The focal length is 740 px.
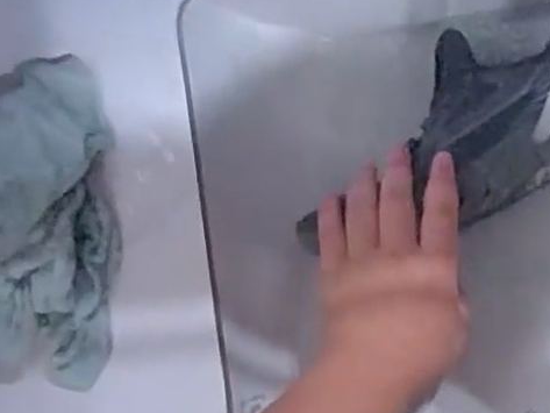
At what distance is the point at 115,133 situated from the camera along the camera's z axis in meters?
0.464

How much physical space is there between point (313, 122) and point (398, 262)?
0.453 ft

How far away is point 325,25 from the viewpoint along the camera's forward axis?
0.536 meters

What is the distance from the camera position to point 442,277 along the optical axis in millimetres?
431

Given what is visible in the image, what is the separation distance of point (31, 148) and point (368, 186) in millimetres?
200

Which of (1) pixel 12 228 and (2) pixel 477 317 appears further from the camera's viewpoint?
(2) pixel 477 317

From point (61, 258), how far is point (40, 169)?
0.052 meters

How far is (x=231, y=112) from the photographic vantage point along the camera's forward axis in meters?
0.493

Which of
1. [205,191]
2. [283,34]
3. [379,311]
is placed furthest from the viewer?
[283,34]

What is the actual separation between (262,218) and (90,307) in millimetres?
124

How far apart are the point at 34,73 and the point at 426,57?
11.05 inches

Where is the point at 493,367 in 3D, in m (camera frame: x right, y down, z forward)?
(0.158, 0.116, 0.521)

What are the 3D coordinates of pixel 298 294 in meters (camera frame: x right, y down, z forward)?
(0.017, 0.062, 0.514)

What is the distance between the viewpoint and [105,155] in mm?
463

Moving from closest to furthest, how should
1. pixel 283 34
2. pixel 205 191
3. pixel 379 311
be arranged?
pixel 379 311 < pixel 205 191 < pixel 283 34

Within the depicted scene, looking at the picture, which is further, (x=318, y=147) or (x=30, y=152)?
(x=318, y=147)

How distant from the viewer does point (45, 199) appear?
0.431m

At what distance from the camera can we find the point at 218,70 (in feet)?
1.600

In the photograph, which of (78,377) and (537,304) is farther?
(537,304)

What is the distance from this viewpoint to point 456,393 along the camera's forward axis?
0.506 meters

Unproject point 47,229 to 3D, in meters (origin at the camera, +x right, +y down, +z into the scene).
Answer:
(-0.129, 0.014, 0.434)

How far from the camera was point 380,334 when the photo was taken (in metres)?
0.411

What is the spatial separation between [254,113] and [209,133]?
0.040 metres
